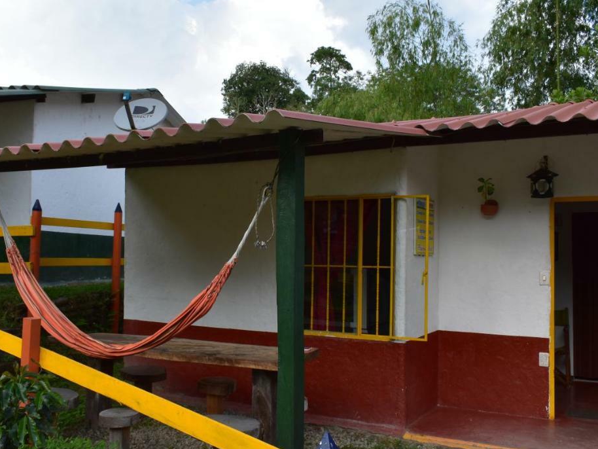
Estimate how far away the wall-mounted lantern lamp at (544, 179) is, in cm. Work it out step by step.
Edge pixels: (544, 155), (544, 198)
Physical size ≈ 33.4 cm
Size in the image = 198 − 155 = 43 px
Focal length ≈ 630 px
Depth = focal length × physical size / size in the image = 630 × 33.4 / 43 = 489.3 cm
